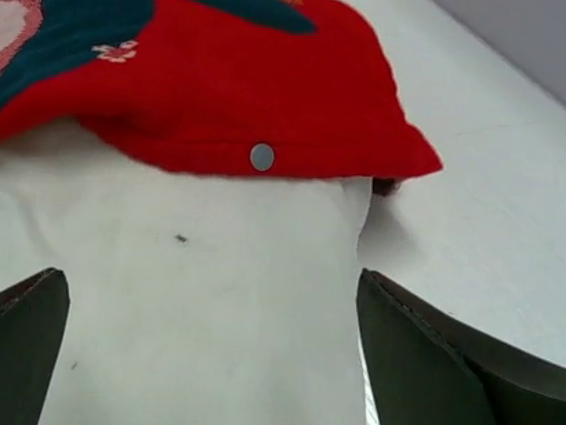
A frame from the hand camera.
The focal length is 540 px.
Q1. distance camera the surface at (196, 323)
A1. ~243 mm.

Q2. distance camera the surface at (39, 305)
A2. ~122 mm.

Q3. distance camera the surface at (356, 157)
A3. ~321 mm.

